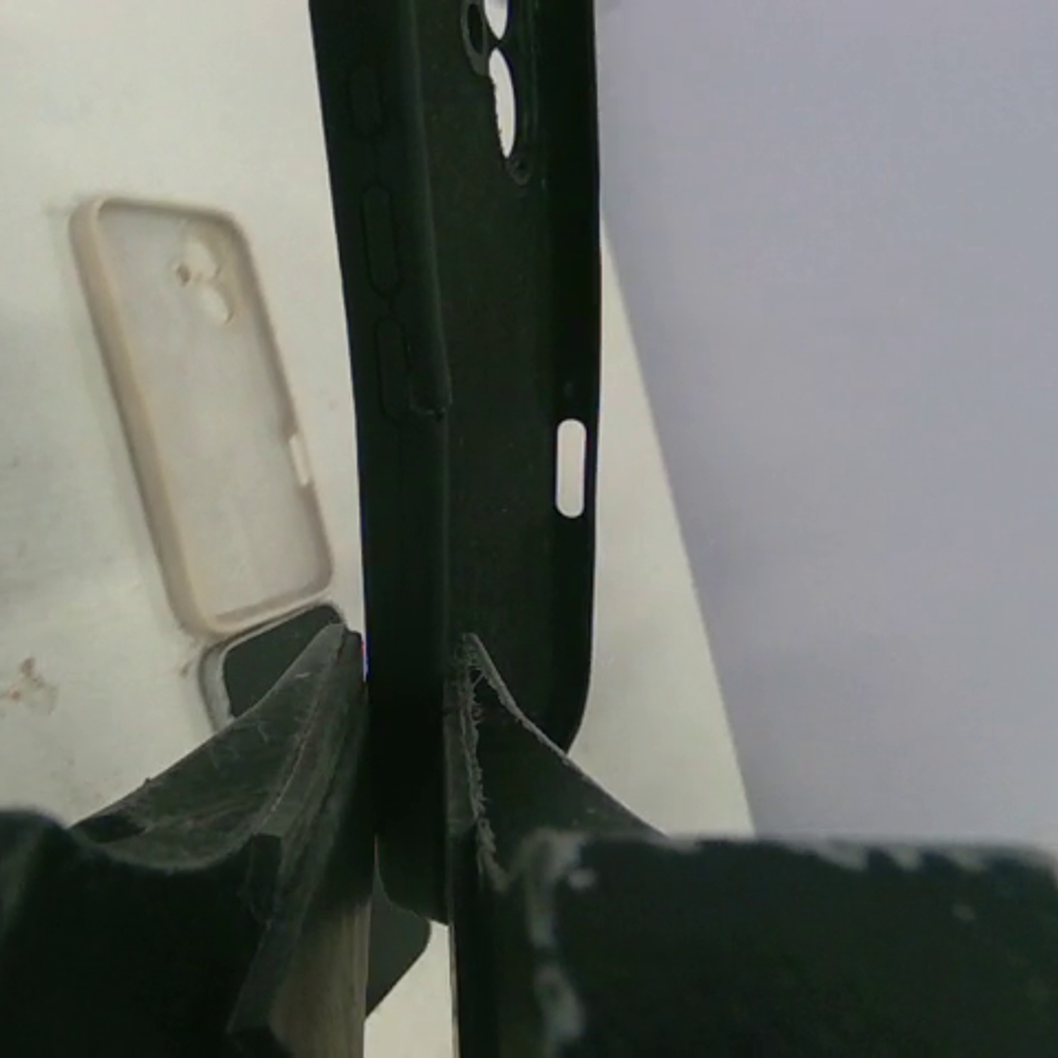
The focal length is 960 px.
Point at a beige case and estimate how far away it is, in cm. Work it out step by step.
Location: (168, 276)
Edge pixels: (149, 204), (263, 618)
Size in the image = √((263 − 149)² + (618 − 204)²) = 429 px
Real size ≈ 15.3 cm
Distance from the camera = focal length × real size / size in the image = 960 × 15.3 / 429 = 34.2 cm
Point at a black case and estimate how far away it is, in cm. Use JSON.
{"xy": [481, 221], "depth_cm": 13.8}
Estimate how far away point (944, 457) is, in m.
0.711
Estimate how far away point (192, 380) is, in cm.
34.0
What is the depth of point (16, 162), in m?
0.296
